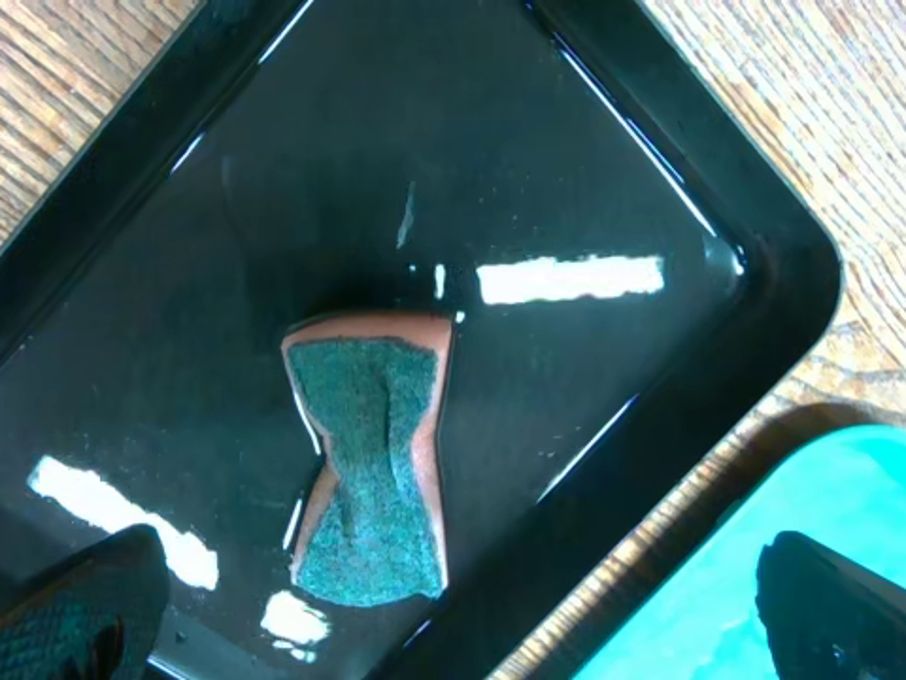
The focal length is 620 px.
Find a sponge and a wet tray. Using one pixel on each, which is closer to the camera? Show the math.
Sponge: at (363, 357), depth ≈ 17.1 cm
Wet tray: at (472, 161), depth ≈ 19.7 cm
Depths: 17.1 < 19.7
Answer: sponge
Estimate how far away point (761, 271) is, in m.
0.21
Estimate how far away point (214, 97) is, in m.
0.18
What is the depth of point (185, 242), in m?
0.19
